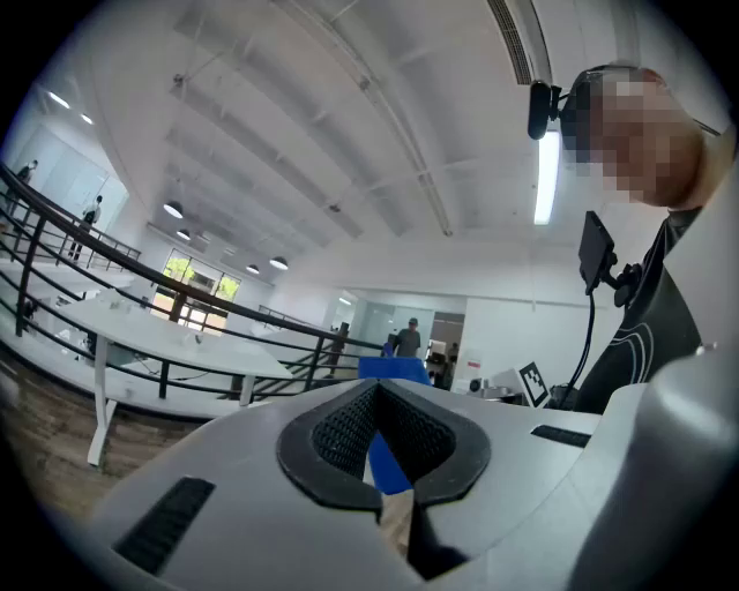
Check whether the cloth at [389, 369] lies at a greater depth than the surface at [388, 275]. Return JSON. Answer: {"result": false}
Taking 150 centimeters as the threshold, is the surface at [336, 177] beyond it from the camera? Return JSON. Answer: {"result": true}
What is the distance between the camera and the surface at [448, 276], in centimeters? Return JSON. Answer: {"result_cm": 322}
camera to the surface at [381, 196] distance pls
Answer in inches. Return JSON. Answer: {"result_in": 133}
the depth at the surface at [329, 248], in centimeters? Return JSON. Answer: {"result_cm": 579}
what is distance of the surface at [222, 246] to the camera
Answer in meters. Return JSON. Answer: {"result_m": 5.70}
